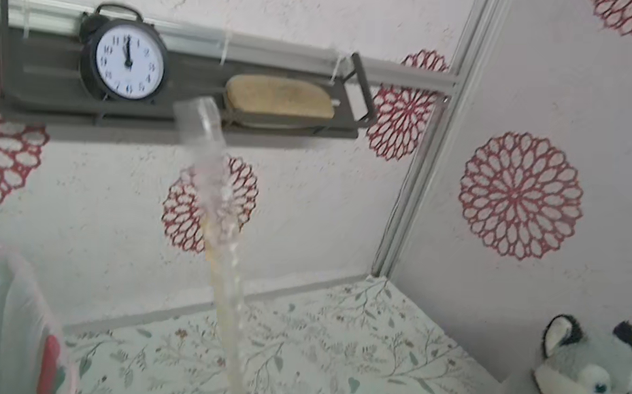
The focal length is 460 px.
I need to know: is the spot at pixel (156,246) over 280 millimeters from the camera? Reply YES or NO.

YES.

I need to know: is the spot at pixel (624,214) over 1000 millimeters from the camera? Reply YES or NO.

NO.

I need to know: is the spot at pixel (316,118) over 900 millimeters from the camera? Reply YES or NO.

NO.

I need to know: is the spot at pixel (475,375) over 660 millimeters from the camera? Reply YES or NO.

YES.

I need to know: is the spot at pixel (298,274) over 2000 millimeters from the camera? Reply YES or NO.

NO.

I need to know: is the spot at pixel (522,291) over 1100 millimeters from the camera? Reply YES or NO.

NO.

